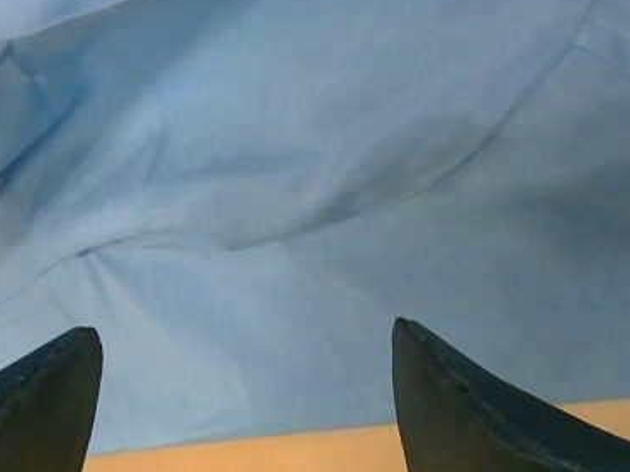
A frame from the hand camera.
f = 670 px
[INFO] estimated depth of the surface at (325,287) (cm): 22
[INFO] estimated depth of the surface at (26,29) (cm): 28
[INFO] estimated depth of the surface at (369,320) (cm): 21
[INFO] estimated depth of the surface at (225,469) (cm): 29
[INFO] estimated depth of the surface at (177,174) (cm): 24
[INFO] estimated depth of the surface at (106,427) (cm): 32
